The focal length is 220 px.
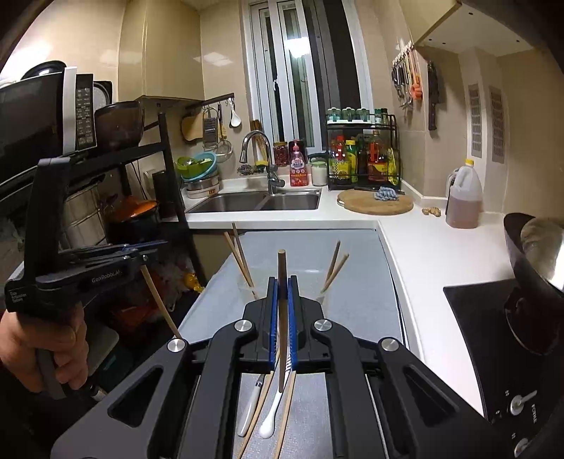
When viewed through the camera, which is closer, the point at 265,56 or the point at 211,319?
the point at 211,319

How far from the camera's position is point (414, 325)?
12.01 inches

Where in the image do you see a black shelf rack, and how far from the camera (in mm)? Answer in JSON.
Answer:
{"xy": [169, 170], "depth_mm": 789}

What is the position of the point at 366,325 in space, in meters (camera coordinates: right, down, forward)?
(0.173, 0.192, 0.388)

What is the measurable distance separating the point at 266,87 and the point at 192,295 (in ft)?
4.441

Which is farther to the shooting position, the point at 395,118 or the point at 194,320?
the point at 395,118

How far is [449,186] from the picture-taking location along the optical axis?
2.044 ft

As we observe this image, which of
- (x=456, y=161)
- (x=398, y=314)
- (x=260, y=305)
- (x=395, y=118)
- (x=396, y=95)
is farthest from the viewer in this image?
(x=395, y=118)

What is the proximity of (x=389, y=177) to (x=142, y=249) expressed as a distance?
45.26 inches

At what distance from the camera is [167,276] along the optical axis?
914 mm

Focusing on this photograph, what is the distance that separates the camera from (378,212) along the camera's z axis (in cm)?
75.9

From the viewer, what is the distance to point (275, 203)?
3.857 feet

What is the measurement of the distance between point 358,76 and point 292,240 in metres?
1.102

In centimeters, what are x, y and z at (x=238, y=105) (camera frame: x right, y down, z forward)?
(-27.3, -79.6, 119.0)

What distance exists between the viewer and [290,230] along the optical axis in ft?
2.727

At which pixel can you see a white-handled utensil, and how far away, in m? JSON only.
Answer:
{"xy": [248, 410], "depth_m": 0.254}

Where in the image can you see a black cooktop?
(476, 318)

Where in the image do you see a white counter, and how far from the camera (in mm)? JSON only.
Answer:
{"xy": [423, 254], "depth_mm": 494}

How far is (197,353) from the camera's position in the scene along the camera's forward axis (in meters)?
0.069

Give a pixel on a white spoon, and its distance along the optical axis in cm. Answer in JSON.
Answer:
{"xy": [273, 417], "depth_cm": 23.6}

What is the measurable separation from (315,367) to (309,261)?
1.868 feet

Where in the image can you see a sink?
[257, 201]

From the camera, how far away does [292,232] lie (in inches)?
32.00
